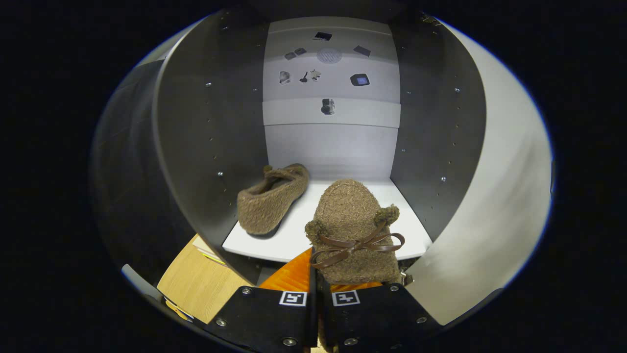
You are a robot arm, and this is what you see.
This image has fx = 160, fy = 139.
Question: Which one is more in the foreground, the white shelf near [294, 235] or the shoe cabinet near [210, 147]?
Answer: the shoe cabinet

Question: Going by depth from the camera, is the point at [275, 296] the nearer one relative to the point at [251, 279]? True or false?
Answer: true

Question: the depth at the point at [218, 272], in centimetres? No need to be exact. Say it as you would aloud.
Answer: forty centimetres

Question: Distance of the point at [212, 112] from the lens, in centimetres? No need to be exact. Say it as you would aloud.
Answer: eighteen centimetres

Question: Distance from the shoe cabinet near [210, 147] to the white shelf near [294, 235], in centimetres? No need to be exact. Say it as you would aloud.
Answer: twenty centimetres

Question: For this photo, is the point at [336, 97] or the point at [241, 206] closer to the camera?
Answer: the point at [241, 206]

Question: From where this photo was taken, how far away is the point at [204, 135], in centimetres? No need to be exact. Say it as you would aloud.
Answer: seventeen centimetres

